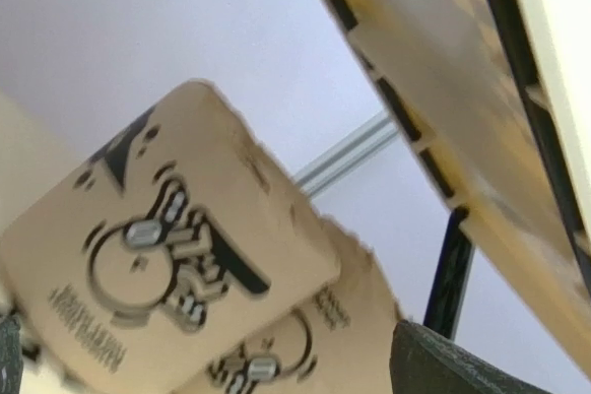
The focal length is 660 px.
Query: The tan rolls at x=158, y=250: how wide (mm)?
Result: That'd be about 119 millimeters.
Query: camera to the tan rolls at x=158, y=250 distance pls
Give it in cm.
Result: It's roughly 25.3 centimeters from the lens.
